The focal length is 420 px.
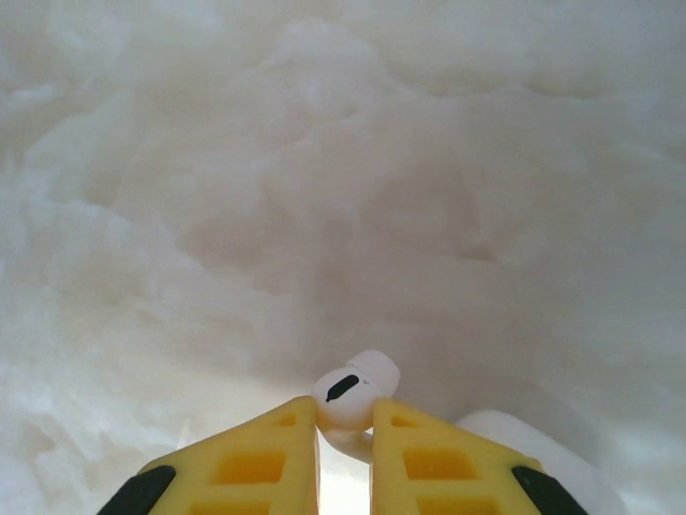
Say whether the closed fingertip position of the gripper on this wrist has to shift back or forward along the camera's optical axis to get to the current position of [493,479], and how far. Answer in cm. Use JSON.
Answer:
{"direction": "back", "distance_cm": 3.3}

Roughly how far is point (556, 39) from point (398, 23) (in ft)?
0.131

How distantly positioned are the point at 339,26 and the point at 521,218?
0.070 meters

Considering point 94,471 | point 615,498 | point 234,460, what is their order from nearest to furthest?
point 234,460 → point 615,498 → point 94,471

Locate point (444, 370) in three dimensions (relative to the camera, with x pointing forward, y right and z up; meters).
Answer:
(0.111, 0.027, -0.029)

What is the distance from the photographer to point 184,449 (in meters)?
0.069

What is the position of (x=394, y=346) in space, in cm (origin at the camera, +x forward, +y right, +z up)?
(11.3, 1.4, -2.2)

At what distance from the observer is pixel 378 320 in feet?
0.373

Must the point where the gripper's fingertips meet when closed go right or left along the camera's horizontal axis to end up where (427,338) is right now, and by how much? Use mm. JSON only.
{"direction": "right", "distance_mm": 22}

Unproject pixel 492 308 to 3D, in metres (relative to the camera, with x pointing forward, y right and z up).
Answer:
(0.109, 0.039, -0.012)

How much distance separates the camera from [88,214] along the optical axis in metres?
0.127

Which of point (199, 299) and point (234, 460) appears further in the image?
point (199, 299)

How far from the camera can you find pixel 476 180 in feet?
0.355

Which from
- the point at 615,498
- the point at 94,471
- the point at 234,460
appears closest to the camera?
the point at 234,460

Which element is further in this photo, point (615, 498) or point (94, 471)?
point (94, 471)

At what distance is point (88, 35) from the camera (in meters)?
0.124

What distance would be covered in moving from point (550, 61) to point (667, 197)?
44 millimetres

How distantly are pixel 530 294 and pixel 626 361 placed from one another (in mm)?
28

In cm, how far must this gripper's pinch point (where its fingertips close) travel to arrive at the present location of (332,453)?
2.9

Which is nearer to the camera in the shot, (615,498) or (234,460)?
(234,460)

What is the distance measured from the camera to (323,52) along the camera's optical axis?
0.372 feet

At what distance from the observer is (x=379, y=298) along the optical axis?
11.3 centimetres

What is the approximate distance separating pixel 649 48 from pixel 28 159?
17.5 cm

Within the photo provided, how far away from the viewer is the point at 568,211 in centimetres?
10.5

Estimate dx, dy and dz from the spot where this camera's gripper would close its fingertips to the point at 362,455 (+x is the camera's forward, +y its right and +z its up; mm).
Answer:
(0, 4, -8)

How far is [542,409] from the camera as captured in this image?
0.353 ft
